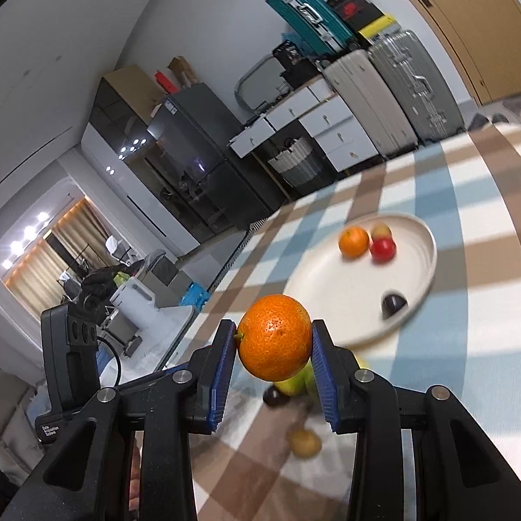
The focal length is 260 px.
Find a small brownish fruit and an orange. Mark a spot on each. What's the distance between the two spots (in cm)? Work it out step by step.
Small brownish fruit: at (304, 443), depth ≈ 16.7 cm
Orange: at (275, 344), depth ≈ 10.6 cm
Gap in the image plane ≈ 10.9 cm
Depth gap = 16.7 − 10.6 = 6.1 cm
Total distance = √(gap in the image plane² + depth gap²) = √(10.9² + 6.1²) = 12.5 cm
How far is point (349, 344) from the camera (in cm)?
21.5
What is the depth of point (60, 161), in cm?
255.4
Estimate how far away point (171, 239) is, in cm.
339.2
